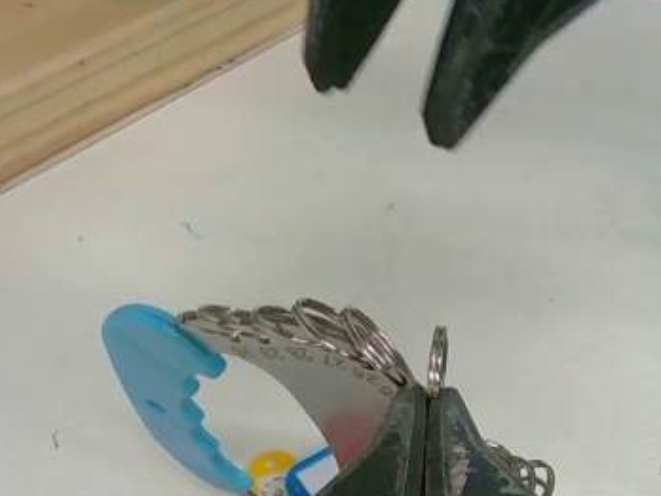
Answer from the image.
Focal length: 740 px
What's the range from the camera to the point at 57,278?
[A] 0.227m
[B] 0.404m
[B]

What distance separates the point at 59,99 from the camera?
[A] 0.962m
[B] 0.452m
[B]

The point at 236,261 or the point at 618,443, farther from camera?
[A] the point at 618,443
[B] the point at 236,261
[B]

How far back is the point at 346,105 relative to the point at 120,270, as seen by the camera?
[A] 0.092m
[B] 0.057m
[A]

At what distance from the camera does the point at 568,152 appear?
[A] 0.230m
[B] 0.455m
[B]

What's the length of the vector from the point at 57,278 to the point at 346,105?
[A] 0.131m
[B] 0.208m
[B]

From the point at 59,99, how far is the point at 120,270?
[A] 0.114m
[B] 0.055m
[A]

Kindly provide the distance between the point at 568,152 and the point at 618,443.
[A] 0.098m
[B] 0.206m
[B]

